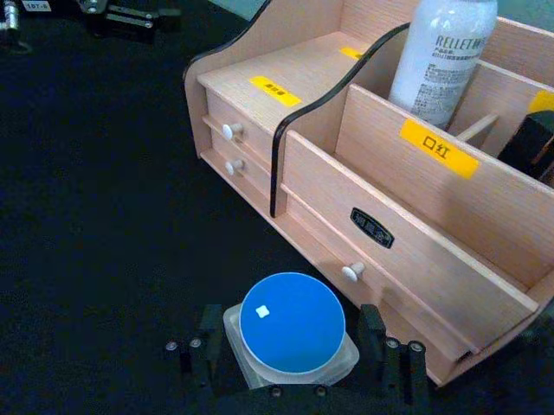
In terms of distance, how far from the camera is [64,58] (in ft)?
1.530

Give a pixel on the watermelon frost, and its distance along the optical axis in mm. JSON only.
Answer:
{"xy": [292, 324], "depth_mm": 170}

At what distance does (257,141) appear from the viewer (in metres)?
0.256

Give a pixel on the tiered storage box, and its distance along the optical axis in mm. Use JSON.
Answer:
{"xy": [260, 96], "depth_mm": 260}

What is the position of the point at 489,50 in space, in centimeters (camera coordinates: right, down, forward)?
(16.2, -11.9, 25.5)

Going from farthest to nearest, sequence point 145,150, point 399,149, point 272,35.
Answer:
point 145,150, point 272,35, point 399,149

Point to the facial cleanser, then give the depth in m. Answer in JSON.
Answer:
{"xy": [441, 56], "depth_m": 0.193}

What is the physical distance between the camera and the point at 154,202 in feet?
0.969

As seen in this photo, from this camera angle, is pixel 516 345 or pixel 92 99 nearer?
pixel 516 345

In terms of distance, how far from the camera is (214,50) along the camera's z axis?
0.913 ft

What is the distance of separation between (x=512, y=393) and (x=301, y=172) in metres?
0.185

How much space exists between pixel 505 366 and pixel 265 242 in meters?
0.178

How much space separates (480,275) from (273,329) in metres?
0.100

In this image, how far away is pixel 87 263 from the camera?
0.835ft

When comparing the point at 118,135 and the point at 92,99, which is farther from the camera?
the point at 92,99

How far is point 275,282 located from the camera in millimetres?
185

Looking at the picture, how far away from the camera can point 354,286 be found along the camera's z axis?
0.778ft

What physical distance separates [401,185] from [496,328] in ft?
0.358

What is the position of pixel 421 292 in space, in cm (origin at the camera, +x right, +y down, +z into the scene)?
(8.2, 4.8, 19.0)

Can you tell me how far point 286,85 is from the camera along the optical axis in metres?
0.273
